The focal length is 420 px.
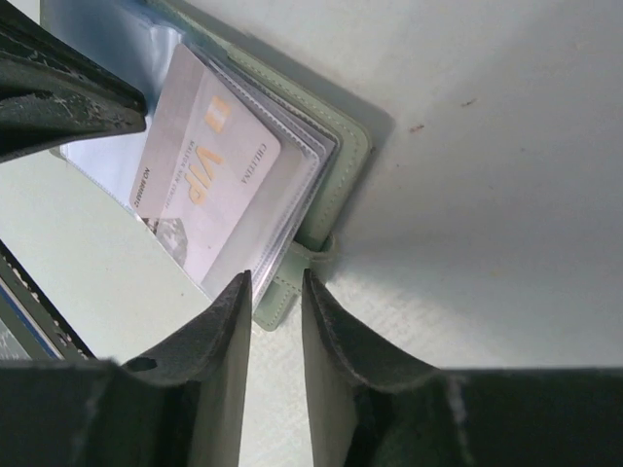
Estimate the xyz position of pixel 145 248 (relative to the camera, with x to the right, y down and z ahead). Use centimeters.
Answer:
(-9.0, 0.8, 22.0)

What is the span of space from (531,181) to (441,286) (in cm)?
4.2

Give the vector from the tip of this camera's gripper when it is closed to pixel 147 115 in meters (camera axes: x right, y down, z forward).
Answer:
(-0.053, -0.064, 0.015)

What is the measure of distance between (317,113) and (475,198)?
5.2cm

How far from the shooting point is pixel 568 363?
125 millimetres

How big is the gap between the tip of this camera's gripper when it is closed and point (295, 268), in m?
0.01

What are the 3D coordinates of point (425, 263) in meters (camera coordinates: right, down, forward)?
(0.036, 0.009, 0.135)

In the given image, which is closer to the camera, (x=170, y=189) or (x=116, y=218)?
(x=170, y=189)

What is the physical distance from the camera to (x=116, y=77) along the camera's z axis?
154mm

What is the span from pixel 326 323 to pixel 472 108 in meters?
0.07

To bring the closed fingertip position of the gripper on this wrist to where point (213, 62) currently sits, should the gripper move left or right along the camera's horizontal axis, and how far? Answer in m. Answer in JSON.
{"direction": "left", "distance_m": 0.020}

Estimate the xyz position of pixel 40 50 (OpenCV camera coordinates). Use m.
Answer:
(-0.090, -0.061, 0.131)

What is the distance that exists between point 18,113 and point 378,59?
0.412ft

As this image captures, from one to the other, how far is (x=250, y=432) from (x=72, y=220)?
17.0cm

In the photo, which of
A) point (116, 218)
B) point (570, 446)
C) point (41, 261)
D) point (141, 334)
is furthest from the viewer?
point (41, 261)

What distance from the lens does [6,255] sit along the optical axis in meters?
0.35

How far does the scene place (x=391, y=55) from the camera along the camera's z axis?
115mm

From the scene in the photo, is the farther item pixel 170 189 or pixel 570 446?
pixel 170 189

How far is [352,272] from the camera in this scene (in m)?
0.15

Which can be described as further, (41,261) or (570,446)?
(41,261)

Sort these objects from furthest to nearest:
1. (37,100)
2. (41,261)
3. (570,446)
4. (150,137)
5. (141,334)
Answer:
1. (41,261)
2. (141,334)
3. (150,137)
4. (37,100)
5. (570,446)

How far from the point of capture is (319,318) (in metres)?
0.10

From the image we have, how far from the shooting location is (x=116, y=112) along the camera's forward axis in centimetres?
15.2

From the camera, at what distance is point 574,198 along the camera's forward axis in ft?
0.35

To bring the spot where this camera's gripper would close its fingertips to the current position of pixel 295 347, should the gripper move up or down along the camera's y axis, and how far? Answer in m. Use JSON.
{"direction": "down", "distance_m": 0.034}

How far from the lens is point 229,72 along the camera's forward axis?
136 millimetres

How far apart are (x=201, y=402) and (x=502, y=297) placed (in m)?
0.10
